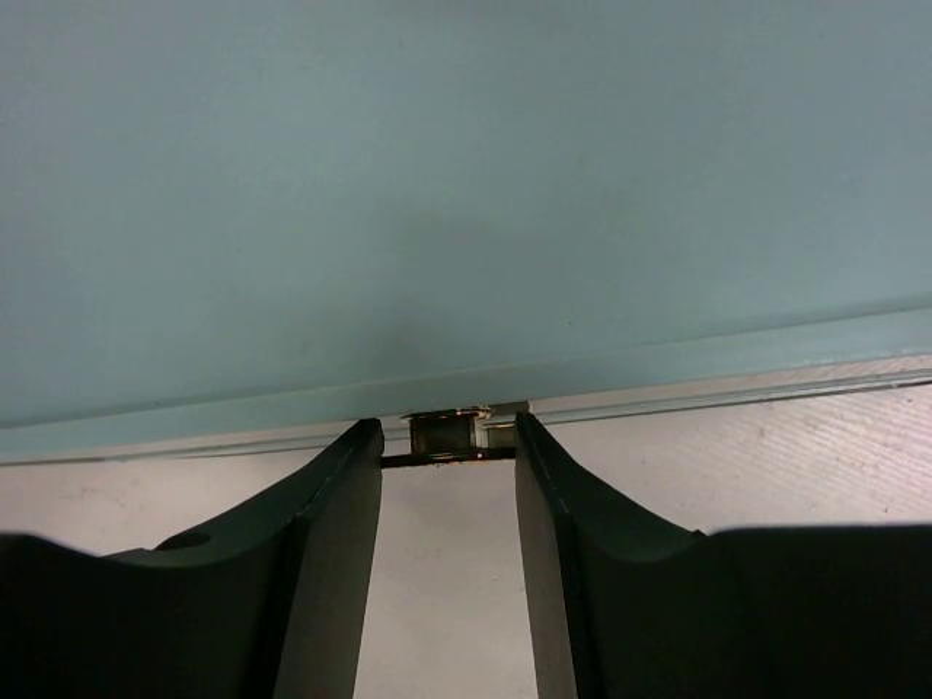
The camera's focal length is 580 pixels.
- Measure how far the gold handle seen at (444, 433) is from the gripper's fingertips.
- approx. 0.002 meters
